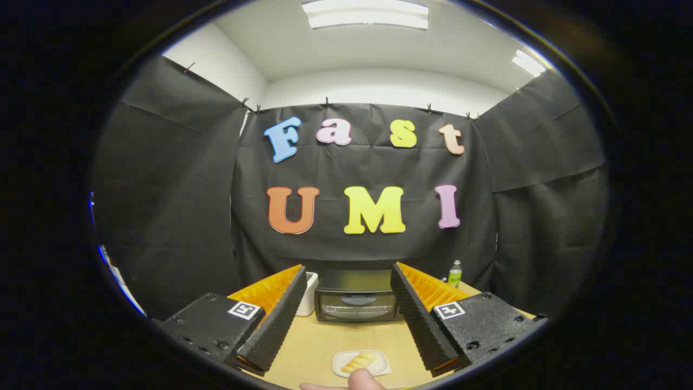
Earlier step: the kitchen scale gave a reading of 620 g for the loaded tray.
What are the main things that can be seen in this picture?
Colourful letters, black curtains, gripper jaws, toaster oven, bottle, white plate with food, table, hand
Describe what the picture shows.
A fisheye view shows two black and orange gripper jaws over a wooden table with a black oven, a bottle and a plate of food, in front of black curtains with colourful letters on them.
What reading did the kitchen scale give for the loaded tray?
The kitchen scale read 620 g.
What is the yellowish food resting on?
A white plate
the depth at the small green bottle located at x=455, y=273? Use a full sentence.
The scene depth at the small green bottle located at x=455, y=273 is 61.1 cm.
